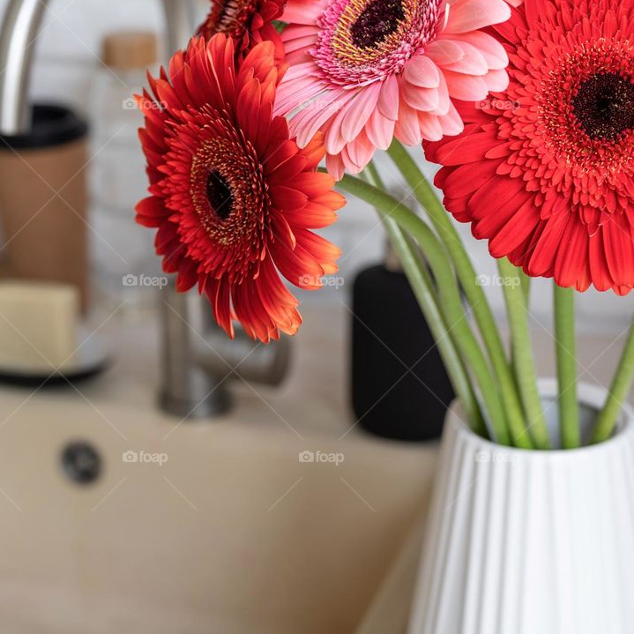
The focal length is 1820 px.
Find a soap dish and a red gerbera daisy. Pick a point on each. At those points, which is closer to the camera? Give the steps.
Soap dish: at (29, 376), depth ≈ 123.4 cm
Red gerbera daisy: at (234, 188), depth ≈ 73.9 cm
Compare the depths: 73.9 < 123.4
Closer: red gerbera daisy
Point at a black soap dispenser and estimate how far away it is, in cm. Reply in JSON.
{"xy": [395, 357], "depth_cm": 113.8}
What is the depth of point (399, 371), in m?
1.140
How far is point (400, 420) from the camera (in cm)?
114.6
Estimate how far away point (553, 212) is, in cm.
73.8
